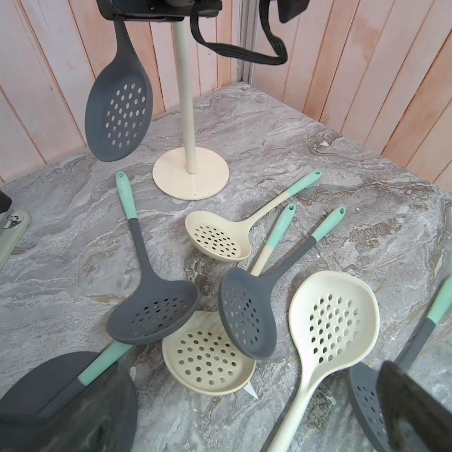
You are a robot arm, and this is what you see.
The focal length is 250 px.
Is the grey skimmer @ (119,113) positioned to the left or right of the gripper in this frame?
Easy: left.

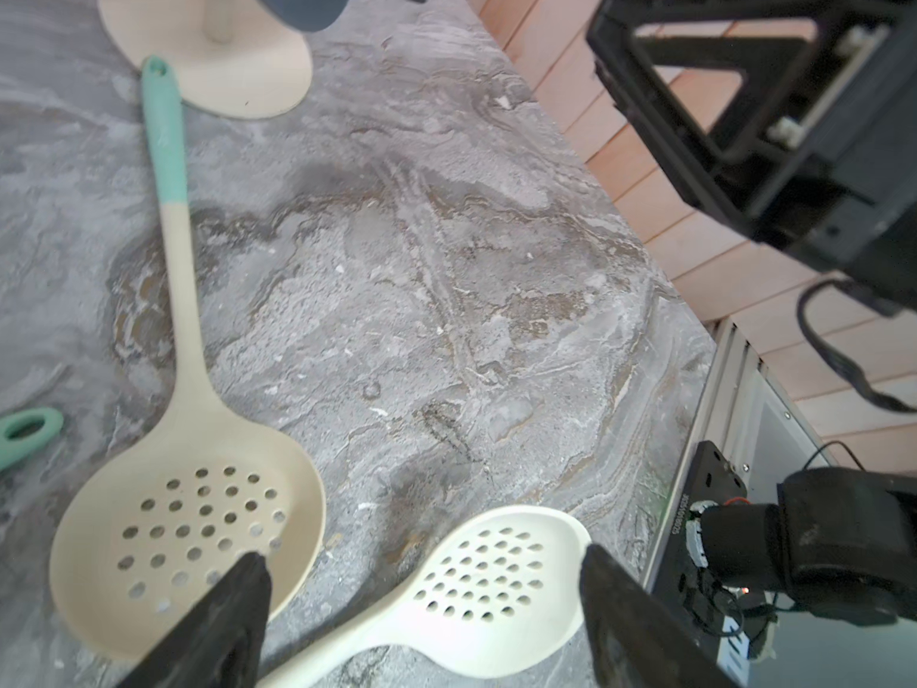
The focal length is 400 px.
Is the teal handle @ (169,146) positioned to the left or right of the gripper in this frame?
Easy: left.

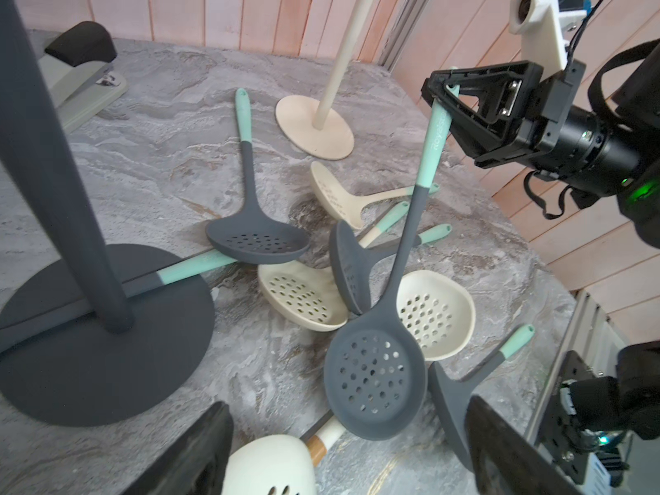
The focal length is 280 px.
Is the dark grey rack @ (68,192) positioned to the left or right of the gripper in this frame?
Easy: left.

